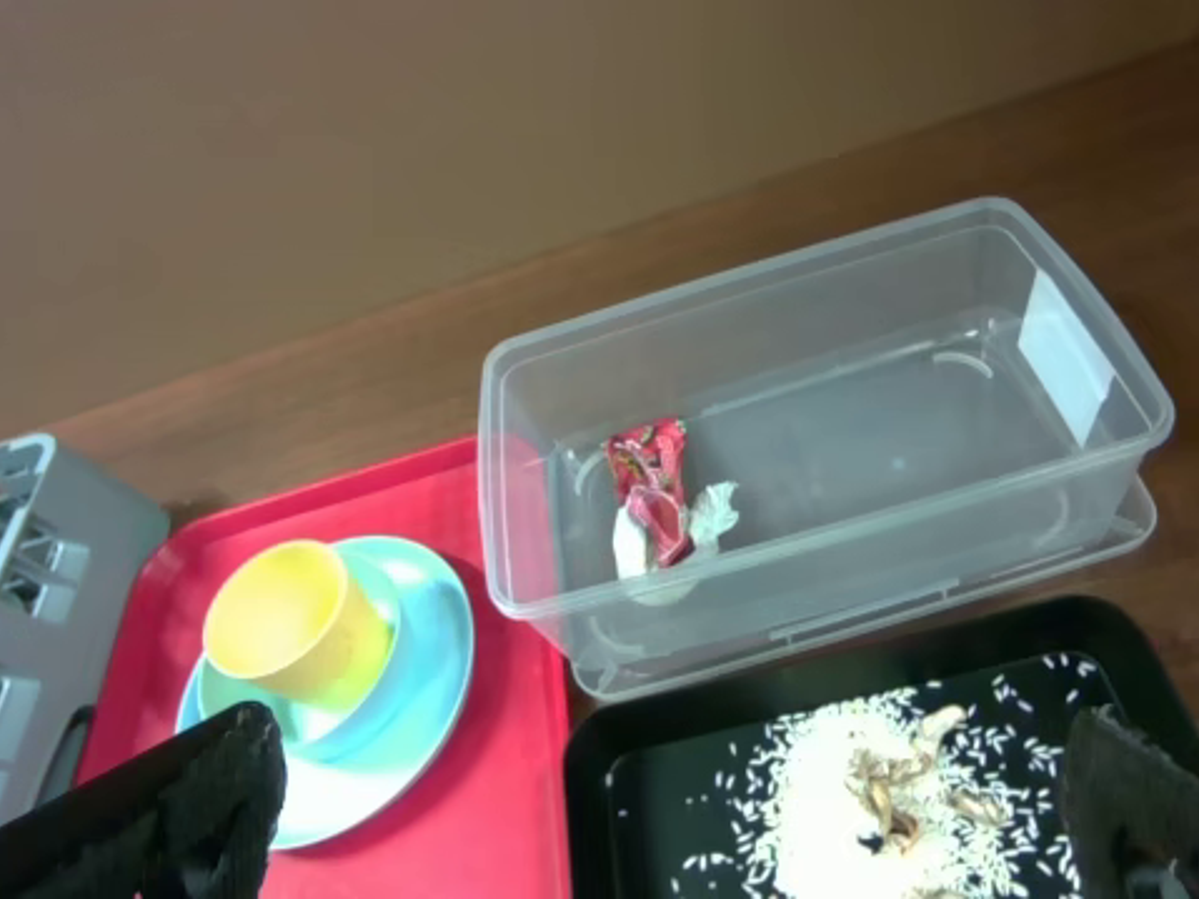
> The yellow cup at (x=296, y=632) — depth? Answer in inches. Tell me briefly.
Seen from the camera, the yellow cup at (x=296, y=632) lies at a depth of 16.2 in.
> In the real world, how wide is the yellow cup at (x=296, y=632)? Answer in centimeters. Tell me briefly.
A grasp on the yellow cup at (x=296, y=632) requires a jaw opening of about 9.2 cm.
